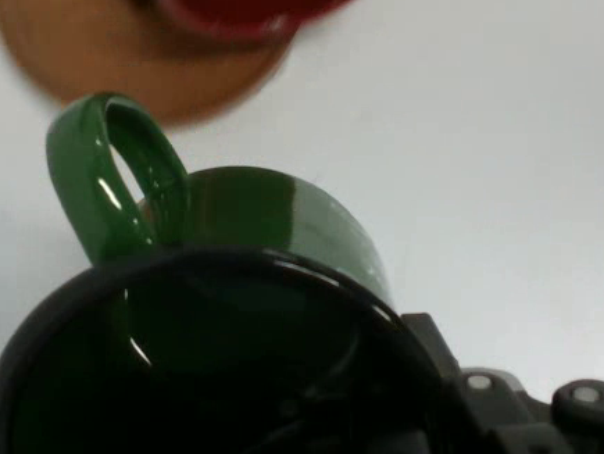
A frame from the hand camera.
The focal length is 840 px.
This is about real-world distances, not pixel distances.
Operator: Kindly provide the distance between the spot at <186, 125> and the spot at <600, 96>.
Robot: around 19.4cm
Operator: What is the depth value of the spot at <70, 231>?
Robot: around 39.8cm
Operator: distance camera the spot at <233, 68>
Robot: around 39.4cm
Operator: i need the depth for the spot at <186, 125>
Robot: around 40.4cm
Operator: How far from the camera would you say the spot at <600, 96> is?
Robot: around 40.4cm
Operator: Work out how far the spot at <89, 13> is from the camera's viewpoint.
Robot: around 40.0cm
